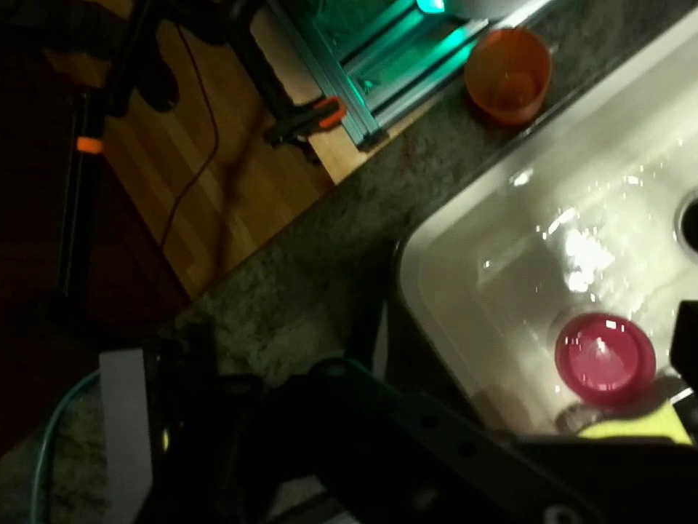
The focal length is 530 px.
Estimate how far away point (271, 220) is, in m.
1.585
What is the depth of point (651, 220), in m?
0.733
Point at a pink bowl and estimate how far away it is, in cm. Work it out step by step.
Position in the image: (606, 359)
Edge pixels: (574, 393), (635, 325)
Apparent size = sqrt((635 - 574)**2 + (393 - 325)**2) = 91 px
True size ~ 12.2 cm
Distance = focal length * true size / apparent size = 530 * 12.2 / 91 = 71.1 cm
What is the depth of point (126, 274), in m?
1.438
